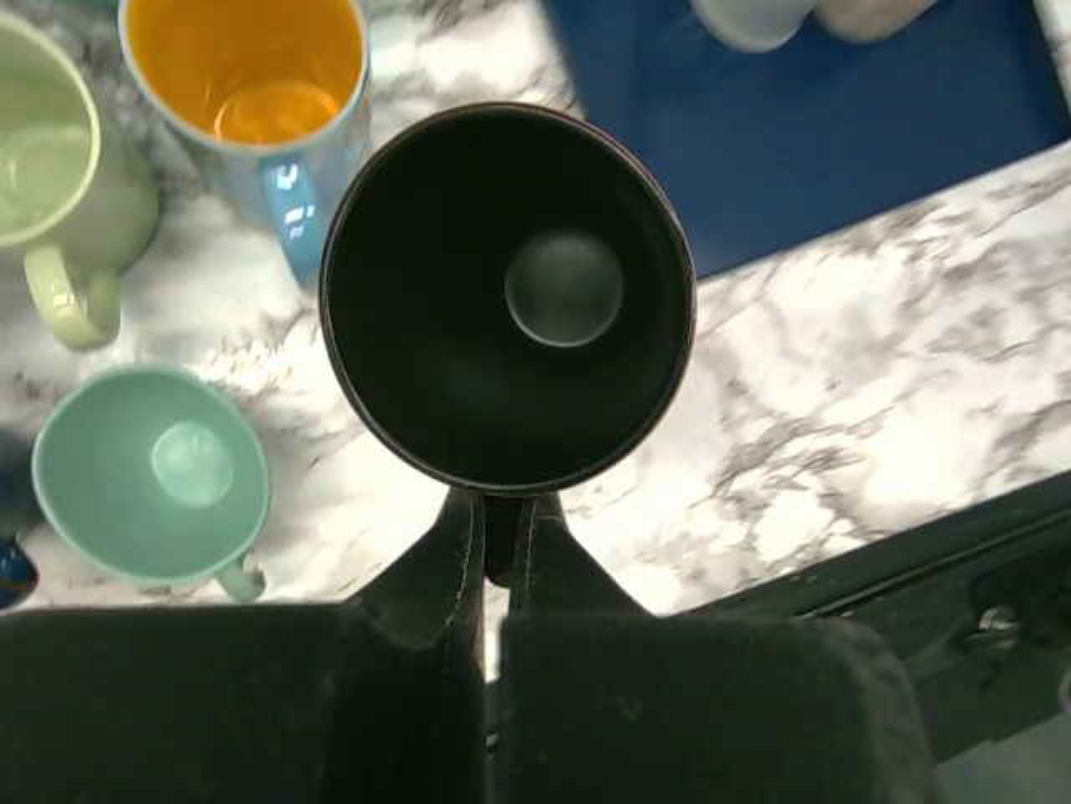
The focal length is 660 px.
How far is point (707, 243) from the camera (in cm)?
39.8
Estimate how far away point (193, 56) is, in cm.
27.2
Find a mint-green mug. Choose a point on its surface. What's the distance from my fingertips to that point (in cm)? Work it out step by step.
Where the fingertips would meet: at (511, 493), depth ≈ 14.9 cm
Mint-green mug: at (151, 468), depth ≈ 32.3 cm
Ahead = object depth − fingertip depth = 32.3 − 14.9 = 17.4 cm
Right of the fingertips ≈ -18.7 cm
Down from the fingertips ≈ 1.0 cm
Total distance = √(ahead² + right² + down²) = √(17.4² + (-18.7)² + 1.0²) = 25.6 cm
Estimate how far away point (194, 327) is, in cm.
33.2
